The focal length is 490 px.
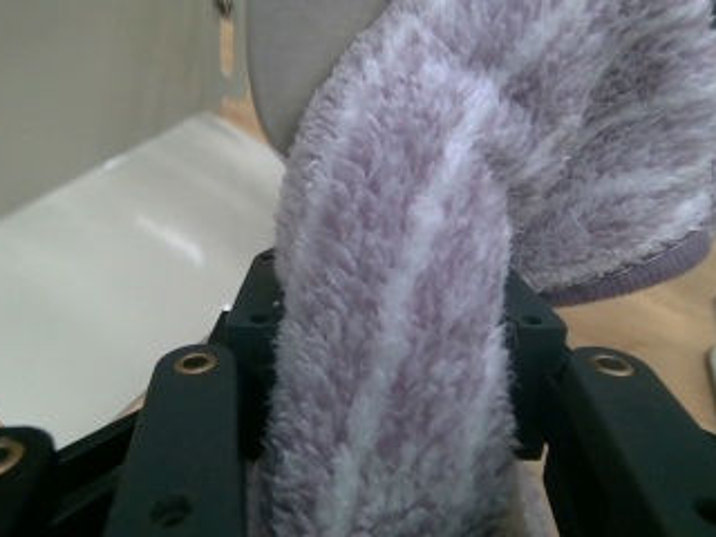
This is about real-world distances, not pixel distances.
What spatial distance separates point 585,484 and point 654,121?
64 mm

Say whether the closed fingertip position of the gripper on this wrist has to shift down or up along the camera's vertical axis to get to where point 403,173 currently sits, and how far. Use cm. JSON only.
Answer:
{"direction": "up", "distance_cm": 2.1}

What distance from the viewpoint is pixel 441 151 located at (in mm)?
75

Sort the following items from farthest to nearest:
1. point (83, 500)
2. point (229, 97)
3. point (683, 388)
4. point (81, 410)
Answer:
1. point (229, 97)
2. point (683, 388)
3. point (81, 410)
4. point (83, 500)

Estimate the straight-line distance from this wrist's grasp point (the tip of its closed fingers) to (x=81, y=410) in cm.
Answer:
8.9

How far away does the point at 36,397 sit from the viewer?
131 millimetres

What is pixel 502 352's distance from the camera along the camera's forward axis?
75mm

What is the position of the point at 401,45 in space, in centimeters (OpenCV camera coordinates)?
(0.7, -3.6, 7.8)

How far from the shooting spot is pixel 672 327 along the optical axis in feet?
0.64

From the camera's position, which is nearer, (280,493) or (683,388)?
(280,493)

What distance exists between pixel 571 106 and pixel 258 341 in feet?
0.22

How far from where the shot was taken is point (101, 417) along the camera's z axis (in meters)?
0.13

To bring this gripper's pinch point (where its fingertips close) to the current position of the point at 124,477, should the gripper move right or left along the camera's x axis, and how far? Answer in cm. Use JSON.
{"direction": "left", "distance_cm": 2.8}

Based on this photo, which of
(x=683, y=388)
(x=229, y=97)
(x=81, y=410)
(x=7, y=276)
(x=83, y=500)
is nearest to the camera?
(x=83, y=500)

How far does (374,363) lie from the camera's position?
6.7 centimetres

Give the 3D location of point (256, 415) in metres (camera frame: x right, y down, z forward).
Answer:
(-0.016, 0.023, 0.075)

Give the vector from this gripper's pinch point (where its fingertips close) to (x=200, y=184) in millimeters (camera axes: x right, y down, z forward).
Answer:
(-67, -40, 80)

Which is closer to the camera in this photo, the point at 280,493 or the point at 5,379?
the point at 280,493

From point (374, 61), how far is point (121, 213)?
5.32 inches

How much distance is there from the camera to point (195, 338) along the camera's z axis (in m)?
0.15

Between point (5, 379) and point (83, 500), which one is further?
point (5, 379)

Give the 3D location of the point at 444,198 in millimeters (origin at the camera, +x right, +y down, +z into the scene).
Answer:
(13, -11, 74)

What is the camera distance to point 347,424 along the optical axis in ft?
0.22

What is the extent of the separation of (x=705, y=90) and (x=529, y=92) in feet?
0.10

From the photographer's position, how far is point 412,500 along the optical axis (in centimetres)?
6.4

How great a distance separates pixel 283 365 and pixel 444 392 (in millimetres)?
24
